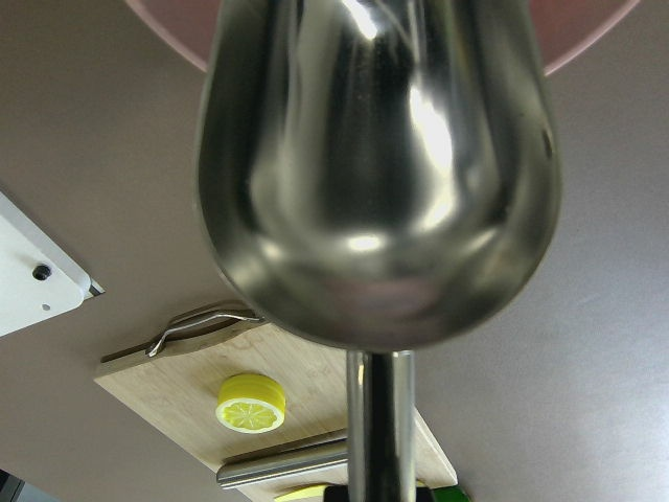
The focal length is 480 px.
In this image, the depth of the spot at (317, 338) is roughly 11.6 cm.
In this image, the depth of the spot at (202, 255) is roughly 35.3 cm.
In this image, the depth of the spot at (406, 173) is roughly 9.8 cm.
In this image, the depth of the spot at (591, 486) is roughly 58.5 cm.
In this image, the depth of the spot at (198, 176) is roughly 11.7 cm.
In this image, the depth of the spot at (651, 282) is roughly 36.5 cm.
